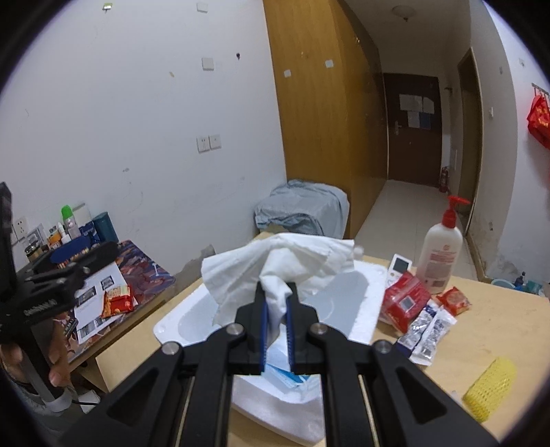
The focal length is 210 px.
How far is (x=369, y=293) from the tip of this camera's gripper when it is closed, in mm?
96

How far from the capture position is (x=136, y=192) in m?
0.841

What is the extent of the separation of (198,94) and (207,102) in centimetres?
8.1

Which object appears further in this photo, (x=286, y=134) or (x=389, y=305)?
(x=286, y=134)

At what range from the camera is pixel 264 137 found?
58.69 inches

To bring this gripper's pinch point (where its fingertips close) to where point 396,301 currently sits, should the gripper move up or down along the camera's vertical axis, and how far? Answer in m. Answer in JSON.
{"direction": "down", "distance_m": 0.068}

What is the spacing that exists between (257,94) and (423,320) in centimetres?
162.8

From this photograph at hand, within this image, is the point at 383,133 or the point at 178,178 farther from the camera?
the point at 383,133

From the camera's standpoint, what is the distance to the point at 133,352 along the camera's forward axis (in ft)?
0.947

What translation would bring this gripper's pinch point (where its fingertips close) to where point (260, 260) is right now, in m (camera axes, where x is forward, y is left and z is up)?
(0.007, 0.011, 0.020)

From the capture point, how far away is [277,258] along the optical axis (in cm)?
12.9

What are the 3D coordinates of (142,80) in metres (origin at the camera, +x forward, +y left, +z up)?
(0.669, 0.658, 0.756)

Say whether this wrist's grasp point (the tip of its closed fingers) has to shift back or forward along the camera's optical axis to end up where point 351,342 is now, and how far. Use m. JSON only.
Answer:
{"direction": "back", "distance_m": 0.056}

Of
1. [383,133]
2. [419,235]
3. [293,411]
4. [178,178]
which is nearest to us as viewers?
[293,411]

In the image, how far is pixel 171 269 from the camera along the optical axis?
1085 mm

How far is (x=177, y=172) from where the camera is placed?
1.004m

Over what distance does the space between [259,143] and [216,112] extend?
43.9 centimetres

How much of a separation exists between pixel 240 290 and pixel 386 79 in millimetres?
4171

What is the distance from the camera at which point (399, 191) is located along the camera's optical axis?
2927 millimetres

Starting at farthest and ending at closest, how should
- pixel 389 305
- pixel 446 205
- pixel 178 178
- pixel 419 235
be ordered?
1. pixel 446 205
2. pixel 419 235
3. pixel 178 178
4. pixel 389 305

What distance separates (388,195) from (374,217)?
0.837m

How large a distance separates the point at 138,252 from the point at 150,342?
0.431 m

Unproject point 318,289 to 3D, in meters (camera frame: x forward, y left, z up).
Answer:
(0.129, -0.027, -0.035)

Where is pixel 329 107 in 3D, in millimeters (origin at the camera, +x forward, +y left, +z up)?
(1312, -394, 926)

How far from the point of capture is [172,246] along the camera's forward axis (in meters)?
1.070

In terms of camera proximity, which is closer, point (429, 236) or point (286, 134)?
point (429, 236)

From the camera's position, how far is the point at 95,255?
0.119m
